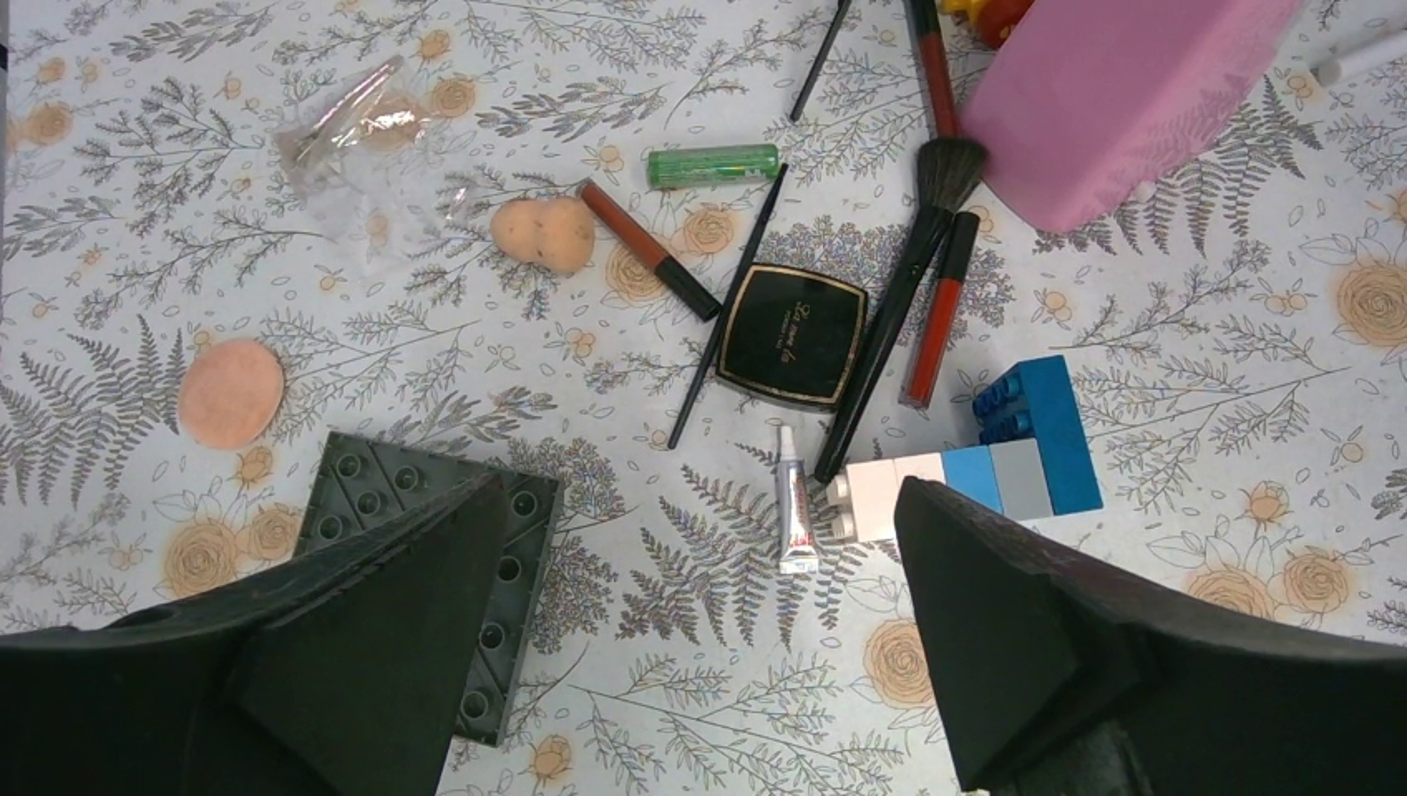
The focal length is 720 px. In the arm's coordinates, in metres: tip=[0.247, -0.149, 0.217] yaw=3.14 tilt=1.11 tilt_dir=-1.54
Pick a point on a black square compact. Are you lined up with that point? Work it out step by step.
Black square compact: at (793, 319)
Going straight down, the gripper lands at: (733, 541)
Offset right in the image ≈ 0.031 m
Offset up in the image ≈ 0.105 m
Image right, in the arm's axes = (cos(yaw), sin(yaw)) = (cos(3.14), sin(3.14)) = (-1.000, 0.002)
Image up, in the arm's axes = (-sin(yaw), cos(yaw)) = (-0.002, -1.000)
Move = offset right × image right + offset up × image up = 0.031 × (-1.000, 0.002) + 0.105 × (-0.002, -1.000) = (-0.031, -0.105) m
Goal = tip + move = (0.247, -0.149) + (-0.031, -0.105) = (0.216, -0.254) m
Distance to move = √((-0.031)² + (-0.105)²) = 0.109 m
Lined up (within 0.02 m)? 0.109 ≥ 0.02, so no
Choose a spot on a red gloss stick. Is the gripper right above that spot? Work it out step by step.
Red gloss stick: at (954, 257)
Going straight down, the gripper lands at: (733, 541)
Offset right in the image ≈ 0.113 m
Offset up in the image ≈ 0.138 m
Image right, in the arm's axes = (cos(yaw), sin(yaw)) = (cos(3.14), sin(3.14)) = (-1.000, 0.002)
Image up, in the arm's axes = (-sin(yaw), cos(yaw)) = (-0.002, -1.000)
Move = offset right × image right + offset up × image up = 0.113 × (-1.000, 0.002) + 0.138 × (-0.002, -1.000) = (-0.113, -0.138) m
Goal = tip + move = (0.247, -0.149) + (-0.113, -0.138) = (0.134, -0.287) m
Distance to move = √((-0.113)² + (-0.138)²) = 0.178 m
Lined up (within 0.02 m)? 0.178 ≥ 0.02, so no
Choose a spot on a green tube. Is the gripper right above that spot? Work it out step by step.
Green tube: at (720, 165)
Going straight down, the gripper lands at: (733, 541)
Offset right in the image ≈ -0.004 m
Offset up in the image ≈ 0.193 m
Image right, in the arm's axes = (cos(yaw), sin(yaw)) = (cos(3.14), sin(3.14)) = (-1.000, 0.002)
Image up, in the arm's axes = (-sin(yaw), cos(yaw)) = (-0.002, -1.000)
Move = offset right × image right + offset up × image up = -0.004 × (-1.000, 0.002) + 0.193 × (-0.002, -1.000) = (0.004, -0.193) m
Goal = tip + move = (0.247, -0.149) + (0.004, -0.193) = (0.251, -0.342) m
Distance to move = √(0.004² + (-0.193)²) = 0.193 m
Lined up (within 0.02 m)? 0.193 ≥ 0.02, so no
